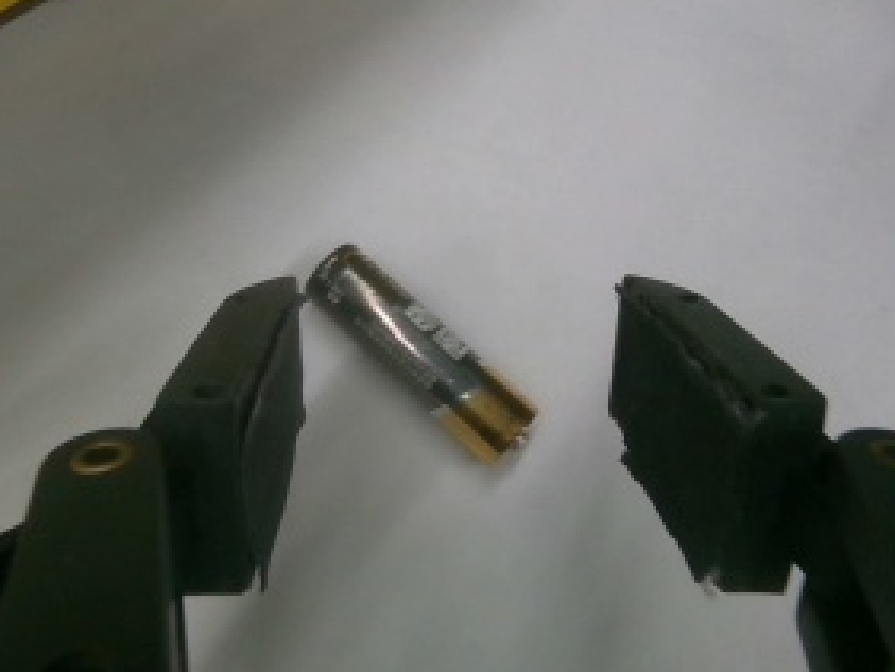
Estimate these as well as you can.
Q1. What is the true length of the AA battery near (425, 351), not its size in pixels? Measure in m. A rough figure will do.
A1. Roughly 0.05 m.

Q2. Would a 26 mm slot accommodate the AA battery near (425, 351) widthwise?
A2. yep

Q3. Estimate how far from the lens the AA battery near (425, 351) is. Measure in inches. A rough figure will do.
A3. The AA battery near (425, 351) sits about 5 in away.

